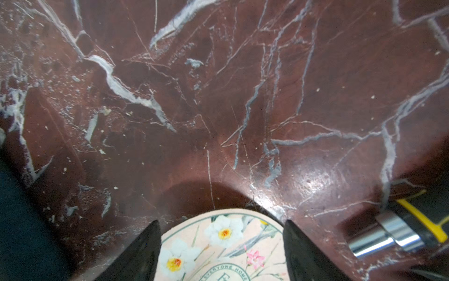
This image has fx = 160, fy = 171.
(1) What's the left-right, up-down, front-back correction to get the jaws on the round rose-printed coaster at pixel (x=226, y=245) (metres)? Use a full sentence.
Solution: To touch the round rose-printed coaster, the robot must shift its gripper 0.005m right, 0.053m down and 0.022m forward.
